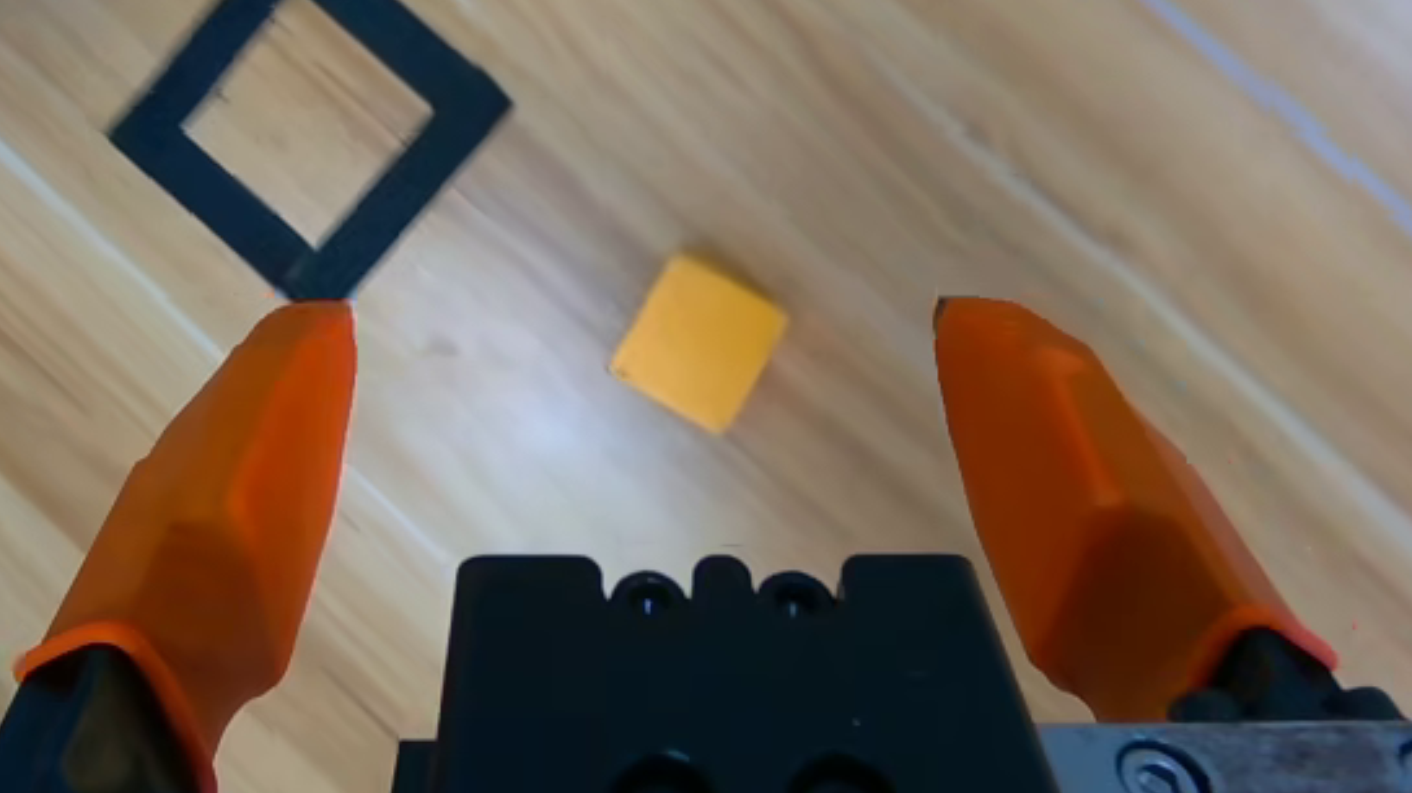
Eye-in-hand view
[request] is the yellow cube near (695, 348) thinner than 6 centimetres across
Return a boolean.
[reply] True
[request] Range to the yellow cube near (695, 348)? Answer in a sentence.
[reply] I'd estimate 31.0 centimetres.
